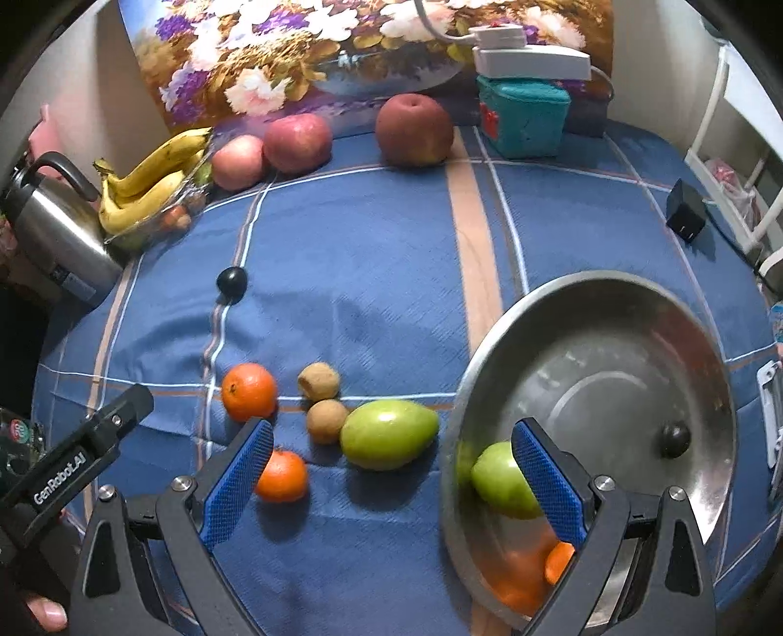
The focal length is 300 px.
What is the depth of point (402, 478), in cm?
16.3
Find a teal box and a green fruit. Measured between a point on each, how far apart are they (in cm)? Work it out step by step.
Teal box: at (523, 113), depth ~ 20.3 cm
Green fruit: at (384, 433), depth ~ 14.7 cm
Difference across the image ~ 28.8 cm
Depth difference = 20.3 - 14.7 = 5.6 cm
Straight-line distance = sqrt(difference across the image**2 + depth difference**2) = sqrt(28.8**2 + 5.6**2) = 29.3 cm
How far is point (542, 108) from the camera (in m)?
0.194
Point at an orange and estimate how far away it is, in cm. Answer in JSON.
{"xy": [248, 387], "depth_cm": 17.1}
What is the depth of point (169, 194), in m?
0.251
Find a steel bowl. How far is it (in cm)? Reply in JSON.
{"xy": [602, 356], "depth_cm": 17.0}
